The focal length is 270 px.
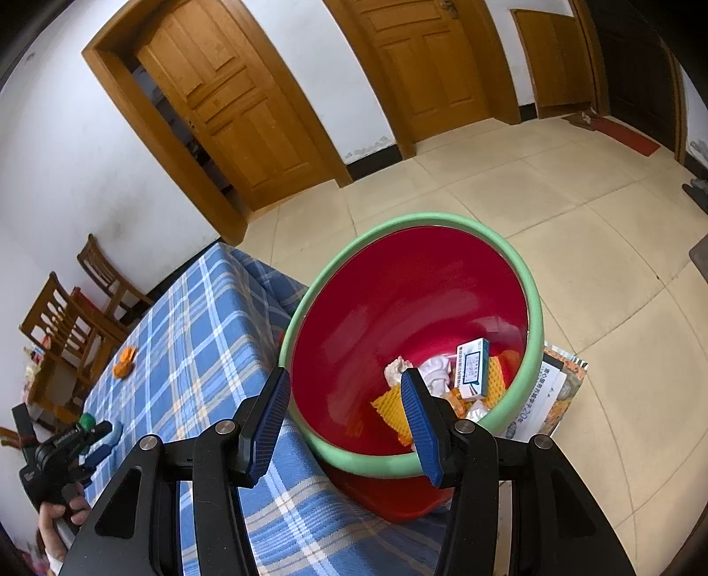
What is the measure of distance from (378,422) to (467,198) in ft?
3.581

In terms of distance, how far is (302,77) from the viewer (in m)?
1.107

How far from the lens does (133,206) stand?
1.421m

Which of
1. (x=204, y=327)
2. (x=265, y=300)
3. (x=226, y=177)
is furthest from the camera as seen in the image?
(x=226, y=177)

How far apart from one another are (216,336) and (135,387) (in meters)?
0.203

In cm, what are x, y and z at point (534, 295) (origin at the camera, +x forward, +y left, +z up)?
(16.6, -13.7, 0.6)

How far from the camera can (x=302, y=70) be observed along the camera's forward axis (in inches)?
42.26

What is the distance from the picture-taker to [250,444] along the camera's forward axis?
0.070 m

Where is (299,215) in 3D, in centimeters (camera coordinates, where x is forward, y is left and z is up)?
(167.1, 30.7, 55.9)

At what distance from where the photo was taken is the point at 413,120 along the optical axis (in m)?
1.542

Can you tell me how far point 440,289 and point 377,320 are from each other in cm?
9.4

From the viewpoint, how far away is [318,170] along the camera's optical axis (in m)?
1.754

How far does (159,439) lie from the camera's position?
0.207ft

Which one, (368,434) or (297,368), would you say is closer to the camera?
(297,368)

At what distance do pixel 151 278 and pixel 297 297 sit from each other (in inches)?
80.28

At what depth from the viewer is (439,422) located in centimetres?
8.0

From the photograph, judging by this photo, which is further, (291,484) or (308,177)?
(308,177)
